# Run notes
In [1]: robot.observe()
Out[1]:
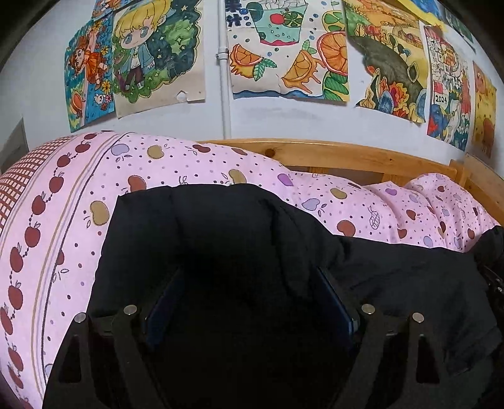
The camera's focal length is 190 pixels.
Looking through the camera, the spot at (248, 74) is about 327 millimetres away.
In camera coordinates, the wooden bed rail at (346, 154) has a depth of 350 millimetres.
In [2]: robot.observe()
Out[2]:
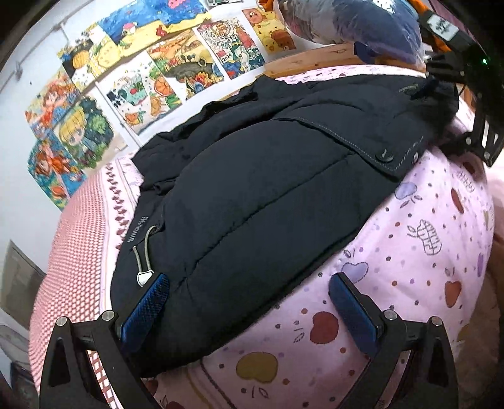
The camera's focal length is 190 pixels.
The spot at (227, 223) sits 108 millimetres from the camera.
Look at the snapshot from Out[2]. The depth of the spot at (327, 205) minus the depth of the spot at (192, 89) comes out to -650 millimetres.
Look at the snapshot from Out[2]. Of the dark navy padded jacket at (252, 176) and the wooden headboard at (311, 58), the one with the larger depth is the wooden headboard.
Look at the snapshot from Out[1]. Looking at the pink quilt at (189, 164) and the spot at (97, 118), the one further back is the spot at (97, 118).
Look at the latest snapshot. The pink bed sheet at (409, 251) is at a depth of 85 millimetres.
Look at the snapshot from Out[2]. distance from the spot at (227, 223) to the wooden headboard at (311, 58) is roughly 859 millimetres
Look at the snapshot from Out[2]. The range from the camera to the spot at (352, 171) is 113 millimetres.
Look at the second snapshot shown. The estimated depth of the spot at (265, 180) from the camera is 118 millimetres.
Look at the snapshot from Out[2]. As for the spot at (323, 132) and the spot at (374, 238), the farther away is the spot at (323, 132).
